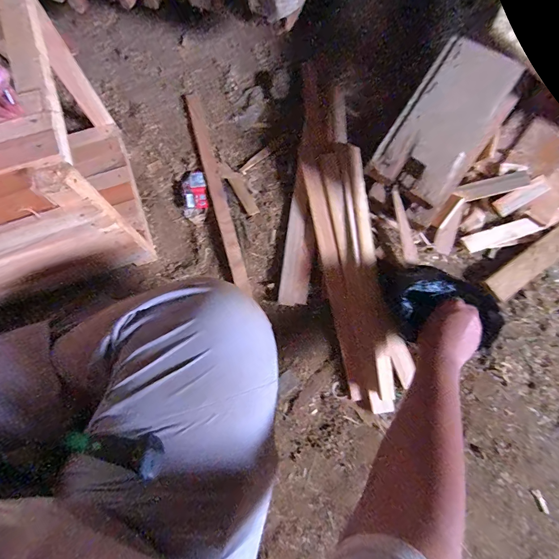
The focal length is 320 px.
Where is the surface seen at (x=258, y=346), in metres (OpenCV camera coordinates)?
(-0.025, 0.081, 0.385)

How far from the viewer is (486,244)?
0.656 meters

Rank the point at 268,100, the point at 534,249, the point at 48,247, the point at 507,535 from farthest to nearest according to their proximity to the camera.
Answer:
the point at 268,100, the point at 534,249, the point at 507,535, the point at 48,247

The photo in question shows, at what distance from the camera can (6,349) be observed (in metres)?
0.476

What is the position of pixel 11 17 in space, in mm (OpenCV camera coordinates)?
(-340, -333, 404)

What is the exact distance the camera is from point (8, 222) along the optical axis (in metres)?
0.381

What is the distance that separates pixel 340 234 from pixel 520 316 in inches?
15.26

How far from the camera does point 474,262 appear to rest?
0.656 m

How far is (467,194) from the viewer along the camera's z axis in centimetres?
66.7

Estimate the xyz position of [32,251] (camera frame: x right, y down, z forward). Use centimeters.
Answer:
(-34.6, -3.9, 44.7)

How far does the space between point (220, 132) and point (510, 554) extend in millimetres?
957

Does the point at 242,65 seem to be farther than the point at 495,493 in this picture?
Yes

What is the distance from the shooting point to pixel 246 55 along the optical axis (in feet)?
2.467

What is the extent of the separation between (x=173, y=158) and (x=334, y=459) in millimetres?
681

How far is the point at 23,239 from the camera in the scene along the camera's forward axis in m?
0.414

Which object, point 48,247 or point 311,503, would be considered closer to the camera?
point 48,247

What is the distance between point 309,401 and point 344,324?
6.04 inches

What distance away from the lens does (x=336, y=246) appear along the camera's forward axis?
0.642m

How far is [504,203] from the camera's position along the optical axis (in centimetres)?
65.2

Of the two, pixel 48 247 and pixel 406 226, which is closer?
pixel 48 247

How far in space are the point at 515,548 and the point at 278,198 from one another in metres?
0.746

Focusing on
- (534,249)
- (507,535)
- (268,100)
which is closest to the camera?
(507,535)

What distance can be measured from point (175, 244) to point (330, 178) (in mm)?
355
